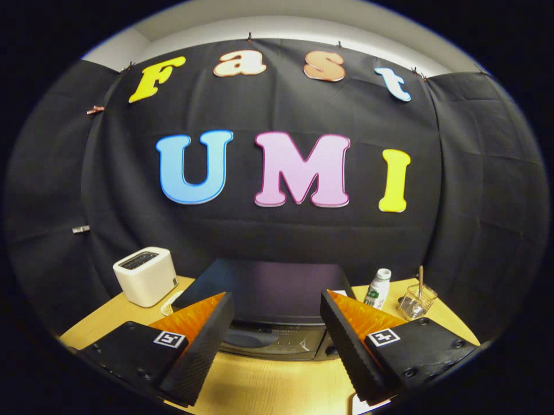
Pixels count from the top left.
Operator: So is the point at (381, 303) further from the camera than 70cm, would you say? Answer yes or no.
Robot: no
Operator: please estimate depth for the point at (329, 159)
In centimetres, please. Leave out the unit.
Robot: 68.8
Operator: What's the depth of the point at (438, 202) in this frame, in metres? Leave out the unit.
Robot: 0.725
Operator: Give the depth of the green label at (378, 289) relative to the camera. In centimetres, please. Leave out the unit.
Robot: 37.3
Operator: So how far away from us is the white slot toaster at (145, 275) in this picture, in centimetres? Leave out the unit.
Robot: 41.6
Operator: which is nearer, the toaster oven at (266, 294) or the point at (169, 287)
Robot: toaster oven at (266, 294)
